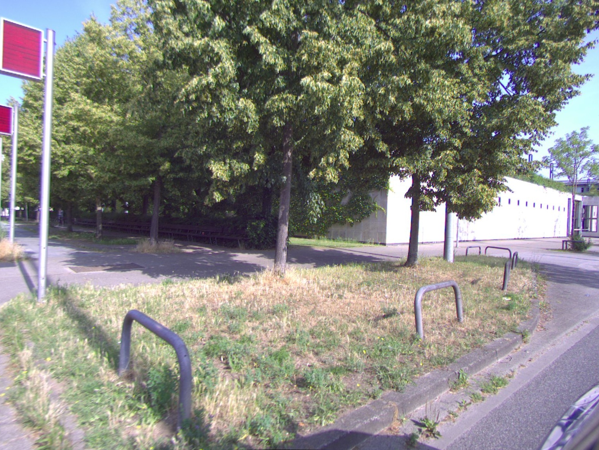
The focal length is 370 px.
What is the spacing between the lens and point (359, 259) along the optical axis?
13.1m

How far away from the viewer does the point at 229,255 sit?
41.0ft

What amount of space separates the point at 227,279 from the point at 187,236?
12916 mm

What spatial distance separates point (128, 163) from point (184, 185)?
216 cm

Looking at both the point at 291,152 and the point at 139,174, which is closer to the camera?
the point at 291,152

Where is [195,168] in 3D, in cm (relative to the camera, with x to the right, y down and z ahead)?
(-198, -104, 699)

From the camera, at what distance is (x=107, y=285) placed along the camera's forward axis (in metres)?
6.70

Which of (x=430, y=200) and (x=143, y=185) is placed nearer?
(x=430, y=200)

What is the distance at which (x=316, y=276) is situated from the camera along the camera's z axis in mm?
8632

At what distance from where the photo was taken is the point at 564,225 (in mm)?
46831

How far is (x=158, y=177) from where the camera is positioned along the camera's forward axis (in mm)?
12406

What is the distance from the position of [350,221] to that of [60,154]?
51.7 feet

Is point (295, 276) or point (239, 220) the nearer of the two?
point (295, 276)

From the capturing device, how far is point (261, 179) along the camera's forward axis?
7.21 m

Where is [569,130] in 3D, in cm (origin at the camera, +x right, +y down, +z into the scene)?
(1647, -555, 2338)

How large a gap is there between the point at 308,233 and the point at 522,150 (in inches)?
673

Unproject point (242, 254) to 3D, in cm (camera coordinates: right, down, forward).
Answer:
(-201, 99, 1290)

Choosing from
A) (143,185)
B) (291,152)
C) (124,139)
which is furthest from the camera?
(143,185)

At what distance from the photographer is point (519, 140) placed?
910 centimetres

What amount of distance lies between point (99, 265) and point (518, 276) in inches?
409

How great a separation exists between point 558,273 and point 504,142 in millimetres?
5403

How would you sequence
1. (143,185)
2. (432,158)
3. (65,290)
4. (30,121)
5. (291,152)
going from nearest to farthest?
(65,290) → (291,152) → (432,158) → (143,185) → (30,121)

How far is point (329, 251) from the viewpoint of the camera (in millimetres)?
15536
